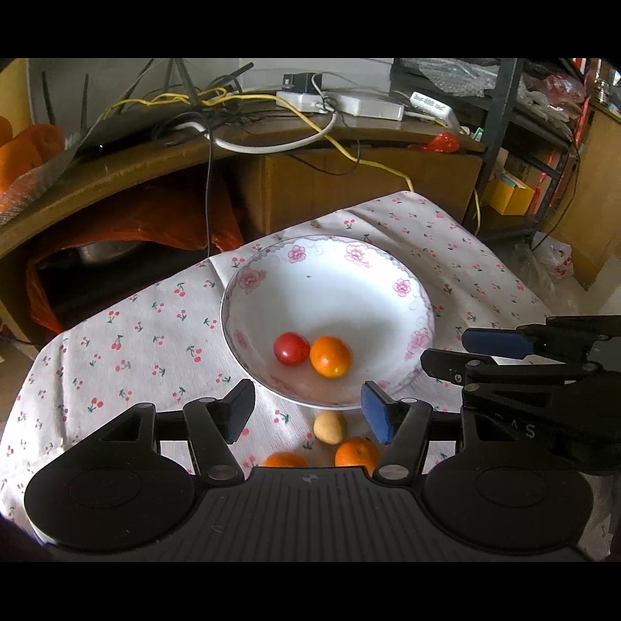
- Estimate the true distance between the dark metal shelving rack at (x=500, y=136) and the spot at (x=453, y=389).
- Approximately 540mm.
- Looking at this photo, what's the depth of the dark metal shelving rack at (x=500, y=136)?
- Somewhere near 405mm.
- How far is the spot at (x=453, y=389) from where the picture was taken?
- Roughly 228mm from the viewpoint.
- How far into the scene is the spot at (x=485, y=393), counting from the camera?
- Estimated at 89mm.
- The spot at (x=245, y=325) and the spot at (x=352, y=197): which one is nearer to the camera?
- It looks like the spot at (x=245, y=325) is nearer.
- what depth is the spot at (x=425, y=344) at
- It's about 218mm away.
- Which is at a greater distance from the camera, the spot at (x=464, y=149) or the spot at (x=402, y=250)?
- The spot at (x=464, y=149) is further.
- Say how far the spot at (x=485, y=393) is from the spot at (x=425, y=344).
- It comes to 132mm.
